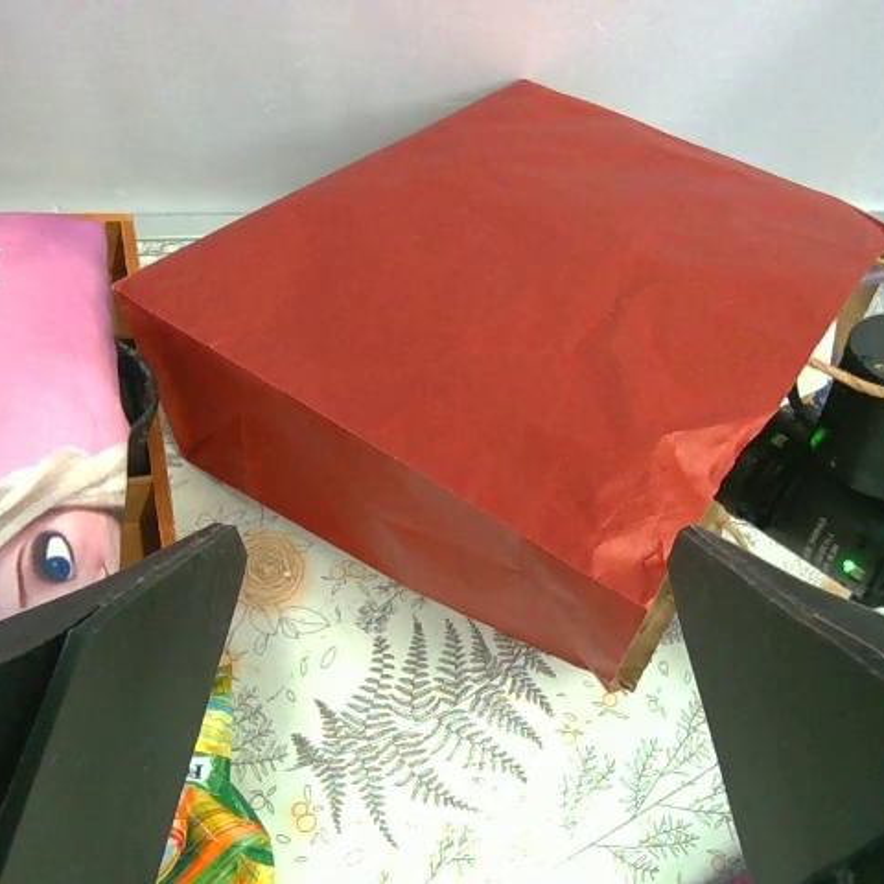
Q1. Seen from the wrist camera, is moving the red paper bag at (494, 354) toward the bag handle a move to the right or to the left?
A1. Right

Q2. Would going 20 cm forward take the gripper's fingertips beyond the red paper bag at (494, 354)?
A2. Yes

